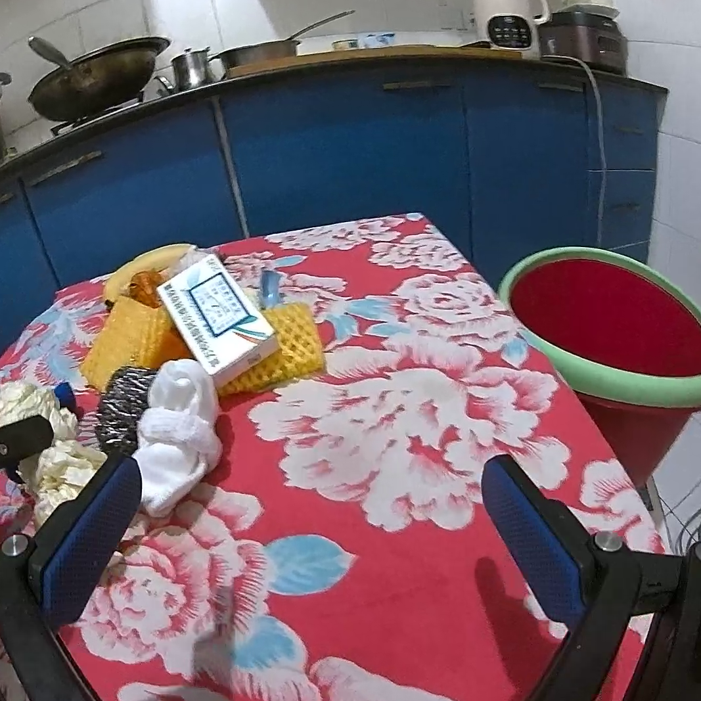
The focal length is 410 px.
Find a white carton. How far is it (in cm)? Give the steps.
Position in the image: (225, 330)
Edges: (185, 340), (248, 298)
Apparent size = √((248 - 185)² + (340 - 298)²) = 76 px
Physical size ≈ 4.9 cm
Distance from the camera = focal length × physical size / apparent size = 410 × 4.9 / 76 = 26.4 cm
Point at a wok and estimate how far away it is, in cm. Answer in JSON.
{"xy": [115, 73], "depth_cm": 62.6}
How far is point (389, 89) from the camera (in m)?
0.616
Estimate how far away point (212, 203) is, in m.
0.668
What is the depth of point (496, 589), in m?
0.129
